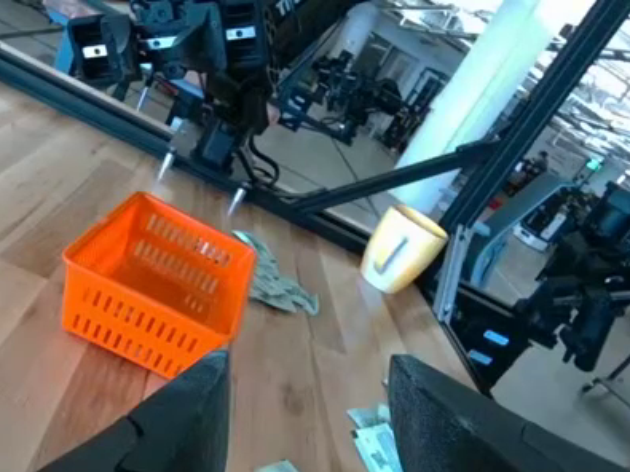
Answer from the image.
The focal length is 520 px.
For the longest reach from an image edge to the bright-orange plastic bin located at (158, 278), should the arm enter from the right or left edge? Answer: right
Should a person facing the camera turn right to look at the bright-orange plastic bin located at (158, 278)? Answer: yes
